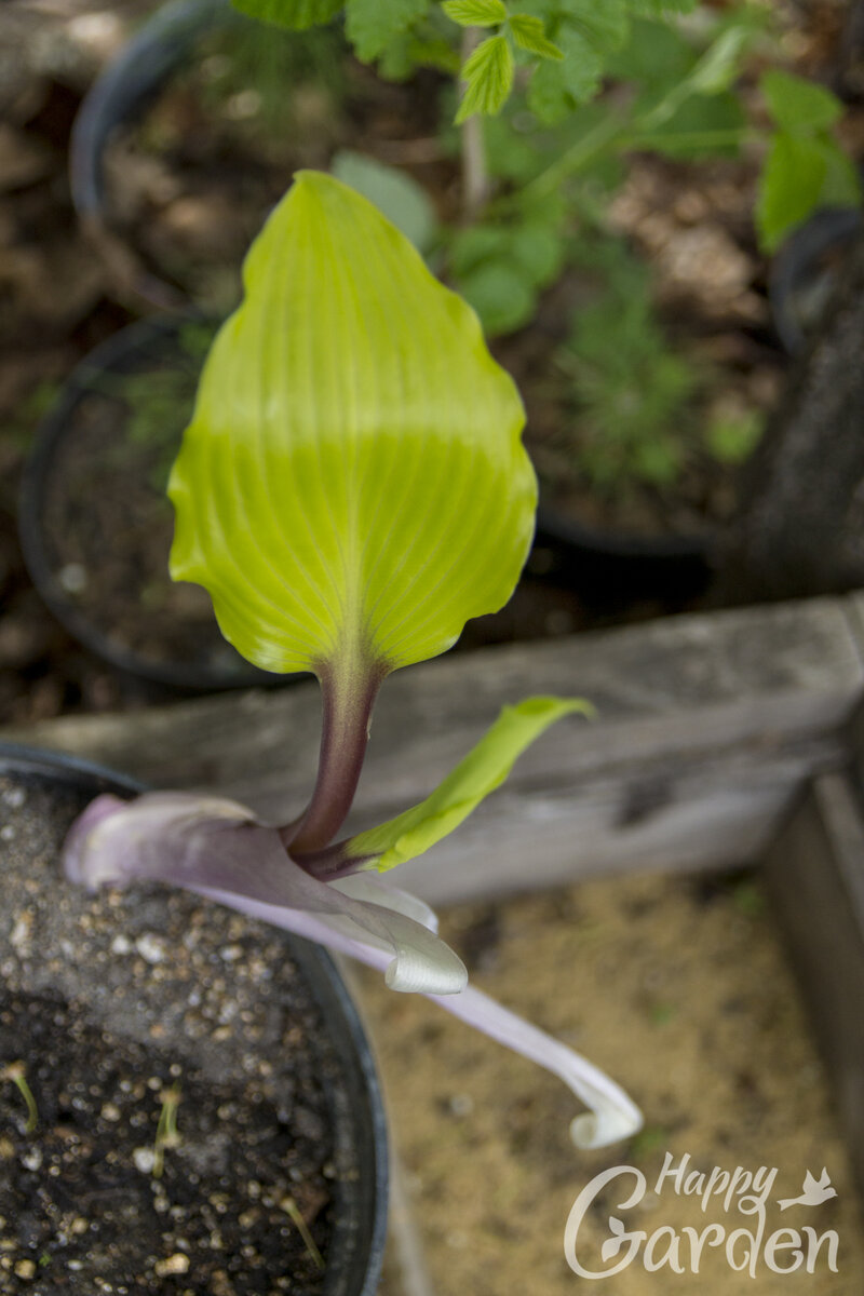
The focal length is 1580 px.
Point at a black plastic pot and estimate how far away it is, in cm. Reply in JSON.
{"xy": [56, 482], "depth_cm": 46.1}
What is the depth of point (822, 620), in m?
0.347
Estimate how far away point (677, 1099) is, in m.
0.389
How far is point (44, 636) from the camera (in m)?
0.482
